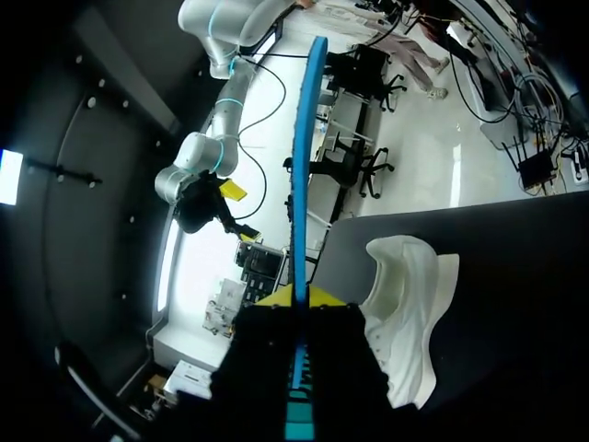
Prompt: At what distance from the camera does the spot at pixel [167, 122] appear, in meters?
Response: Maybe 2.211 m.

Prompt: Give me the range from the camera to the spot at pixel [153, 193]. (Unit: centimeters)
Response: Close to 272.3 cm.

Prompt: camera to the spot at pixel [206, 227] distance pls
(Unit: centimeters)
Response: Somewhere near 303.9 cm.

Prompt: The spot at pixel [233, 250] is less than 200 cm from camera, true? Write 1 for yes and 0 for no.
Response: 0

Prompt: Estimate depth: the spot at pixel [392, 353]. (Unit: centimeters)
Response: Depth: 14.5 cm.

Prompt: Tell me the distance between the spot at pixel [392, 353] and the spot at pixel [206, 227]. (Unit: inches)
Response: Close to 131.0 in.

